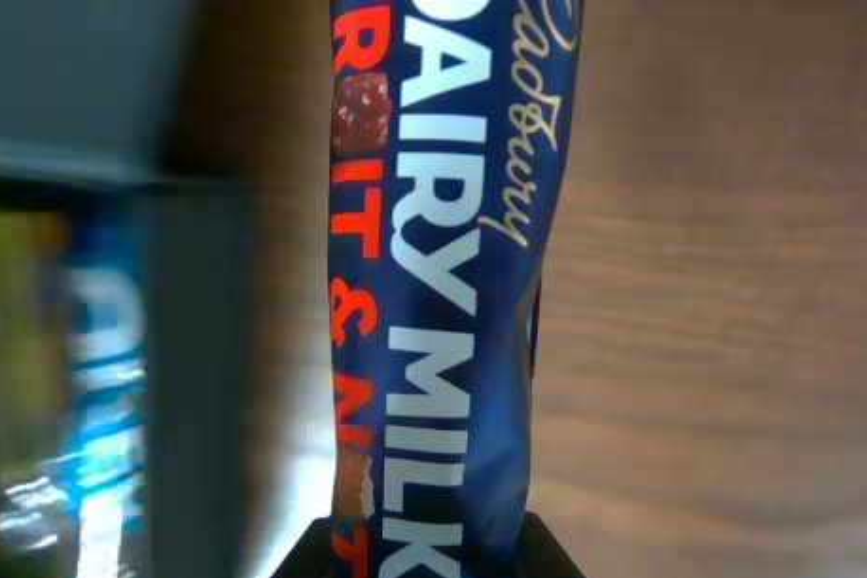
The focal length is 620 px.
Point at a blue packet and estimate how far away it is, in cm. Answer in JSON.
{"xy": [455, 67], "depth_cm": 6.9}
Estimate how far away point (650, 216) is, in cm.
21.9
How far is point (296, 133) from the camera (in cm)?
22.3
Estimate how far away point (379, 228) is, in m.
0.07
